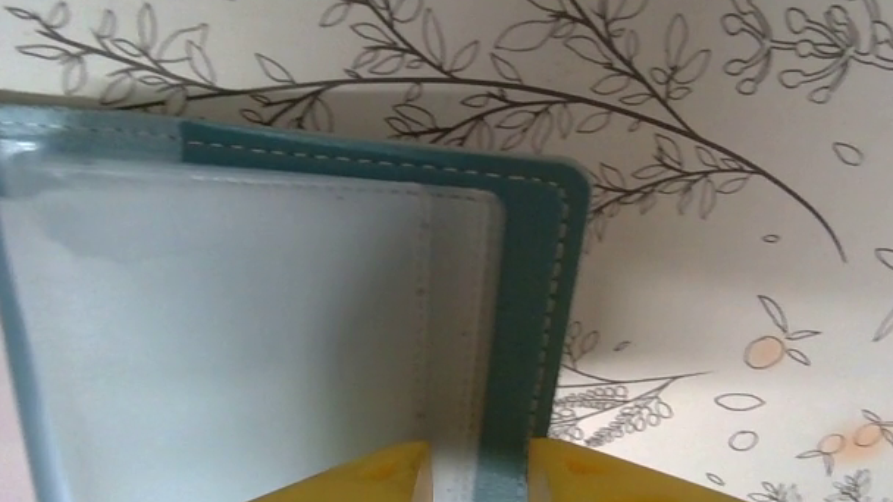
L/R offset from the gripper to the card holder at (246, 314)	Left 3.8 centimetres.
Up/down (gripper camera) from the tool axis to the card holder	Up.
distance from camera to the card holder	9.2 centimetres.
